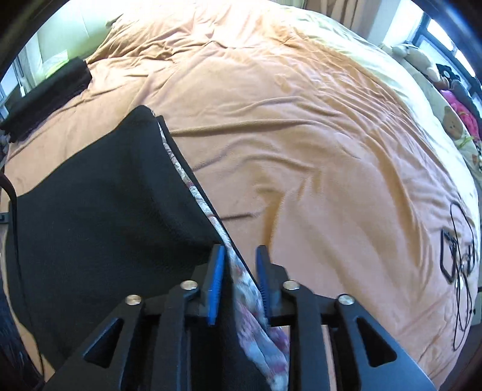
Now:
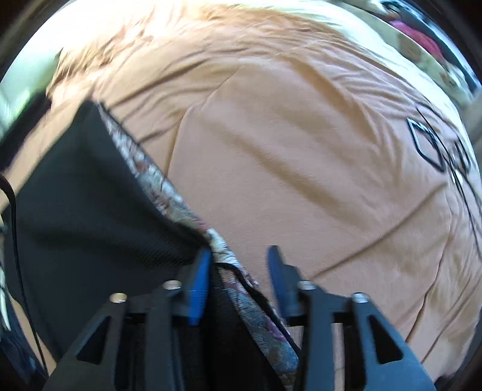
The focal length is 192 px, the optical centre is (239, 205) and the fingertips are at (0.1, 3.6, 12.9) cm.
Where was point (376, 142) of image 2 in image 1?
[418, 266]
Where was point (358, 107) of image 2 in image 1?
[418, 227]
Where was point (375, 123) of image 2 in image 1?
[423, 246]
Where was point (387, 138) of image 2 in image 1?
[426, 261]
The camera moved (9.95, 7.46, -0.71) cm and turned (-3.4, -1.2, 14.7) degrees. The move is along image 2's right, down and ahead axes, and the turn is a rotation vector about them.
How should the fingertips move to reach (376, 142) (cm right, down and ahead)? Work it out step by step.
In image 1: (418, 266)
Lens distortion: too large to triangulate
Depth by eye ≈ 15.4 cm
Right of the camera ≈ 14.4 cm
Down from the camera ≈ -6.6 cm
Offset = (right, down, depth) − fingertips = (14.4, -6.6, 15.4) − (0.1, 3.6, 12.9) = (14.3, -10.2, 2.5) cm
Between the fingers? no
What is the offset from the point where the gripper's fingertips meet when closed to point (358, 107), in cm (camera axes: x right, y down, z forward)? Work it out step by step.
In image 1: (418, 227)
Lens distortion: too large to triangulate
Depth by eye ≈ 17.2 cm
Right of the camera ≈ 14.1 cm
Down from the camera ≈ -11.6 cm
Offset = (right, down, depth) − fingertips = (14.1, -11.6, 17.2) − (0.1, 3.6, 12.9) = (14.0, -15.2, 4.3) cm
Between the fingers? no
